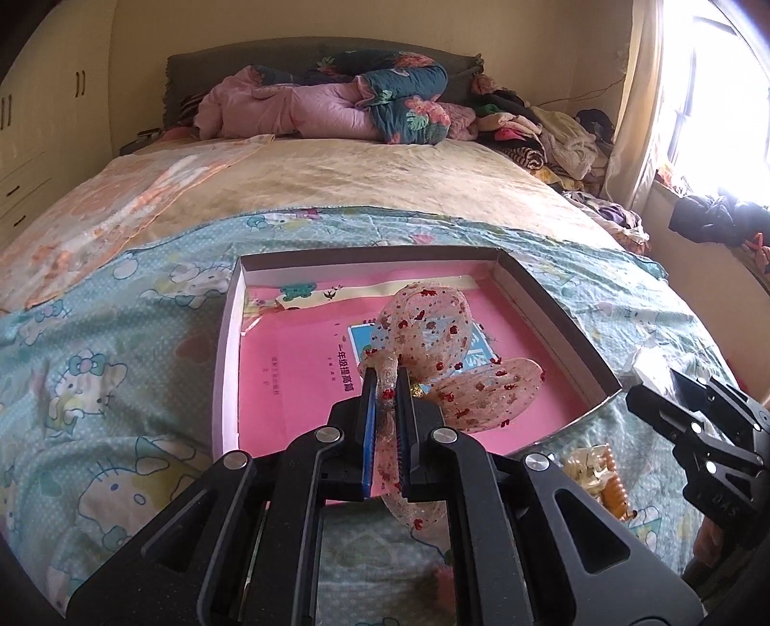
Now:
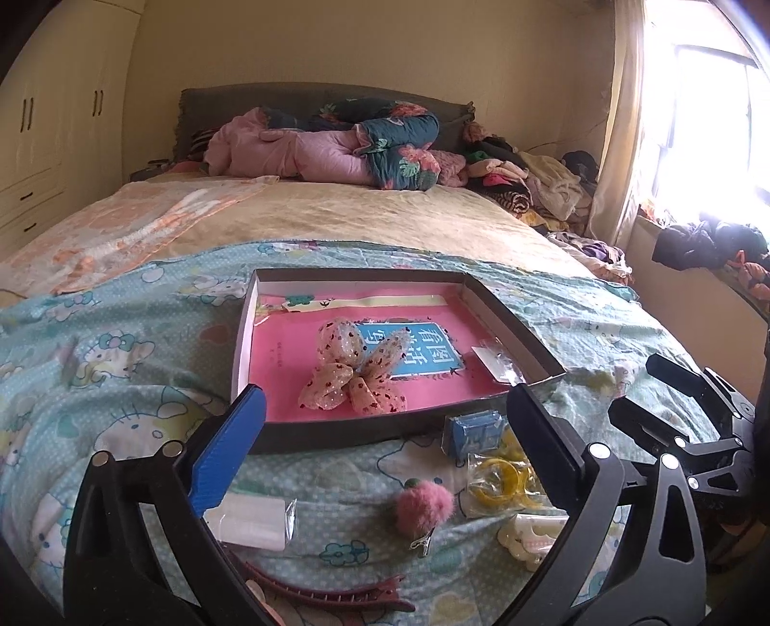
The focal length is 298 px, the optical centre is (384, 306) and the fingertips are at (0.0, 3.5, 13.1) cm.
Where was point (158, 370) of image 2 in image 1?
[130, 408]
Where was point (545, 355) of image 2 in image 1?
[592, 354]
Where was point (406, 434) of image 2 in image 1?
[441, 491]
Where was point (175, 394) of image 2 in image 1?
[150, 448]
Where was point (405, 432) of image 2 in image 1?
[443, 488]
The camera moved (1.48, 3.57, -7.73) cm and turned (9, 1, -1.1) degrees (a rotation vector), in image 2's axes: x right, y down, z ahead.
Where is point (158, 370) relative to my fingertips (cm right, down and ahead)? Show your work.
Match in image 1: (130, 408)
Lens distortion: too large to triangulate
Estimated depth ~ 21.1 cm
Right of the camera ~ -20.9 cm
Down from the camera ~ 5.9 cm
Offset = (right, down, depth) - fingertips = (-20.9, 5.9, 21.1) - (0.0, 3.5, 13.1) = (-20.9, 2.4, 8.0) cm
Between the fingers? no
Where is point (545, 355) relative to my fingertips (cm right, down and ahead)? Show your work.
Match in image 1: (592, 354)
Lens distortion: too large to triangulate
Estimated depth ~ 28.5 cm
Right of the camera ~ 17.5 cm
Down from the camera ~ 5.3 cm
Offset = (right, down, depth) - fingertips = (17.5, 5.3, 28.5) - (0.0, 3.5, 13.1) = (17.5, 1.8, 15.4) cm
Between the fingers? no
